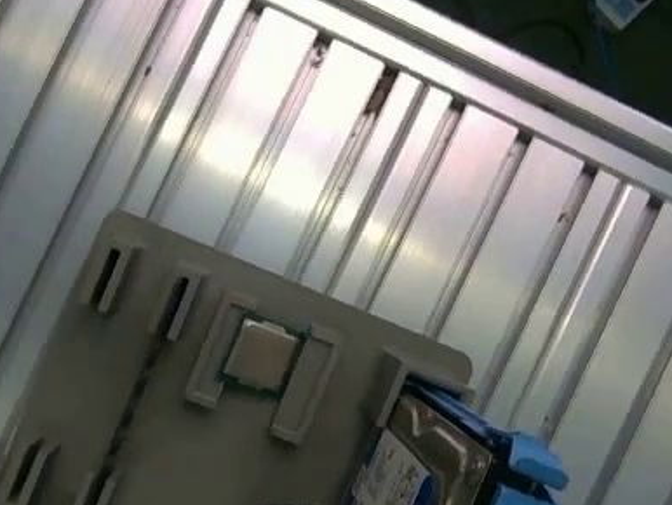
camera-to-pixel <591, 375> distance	38.8cm
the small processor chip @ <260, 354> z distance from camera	34.6cm
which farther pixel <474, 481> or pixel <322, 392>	Pixel <322, 392>
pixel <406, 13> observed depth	38.0cm
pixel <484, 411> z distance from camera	37.9cm
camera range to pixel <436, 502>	24.0cm
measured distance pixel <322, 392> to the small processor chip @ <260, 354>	3.9cm
